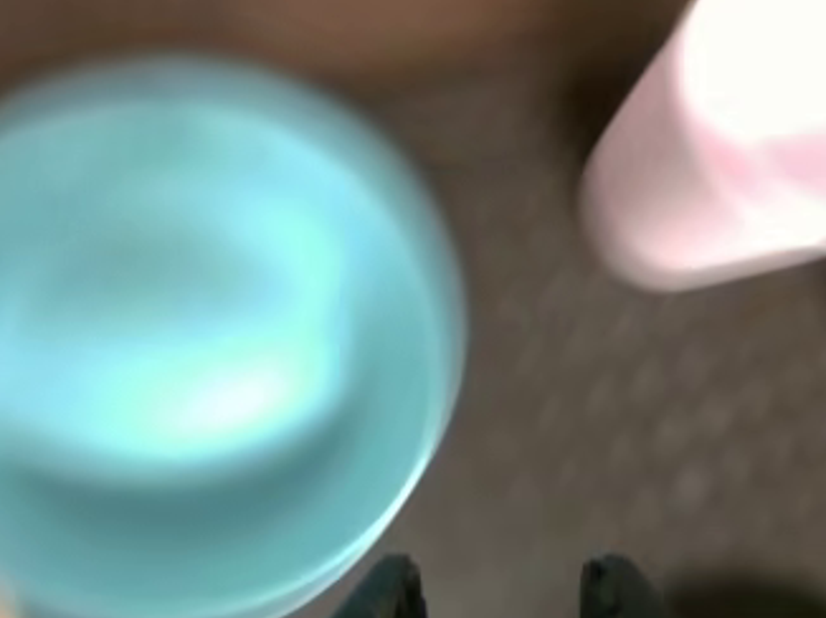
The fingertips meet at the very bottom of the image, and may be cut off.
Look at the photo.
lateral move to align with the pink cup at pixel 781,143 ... 8 cm right
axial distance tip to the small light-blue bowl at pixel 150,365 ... 12 cm
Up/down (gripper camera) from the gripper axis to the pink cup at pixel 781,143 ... up
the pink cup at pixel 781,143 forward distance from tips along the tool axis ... 16 cm
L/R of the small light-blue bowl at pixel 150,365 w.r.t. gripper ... left
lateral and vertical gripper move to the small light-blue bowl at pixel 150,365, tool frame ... 9 cm left, 4 cm down
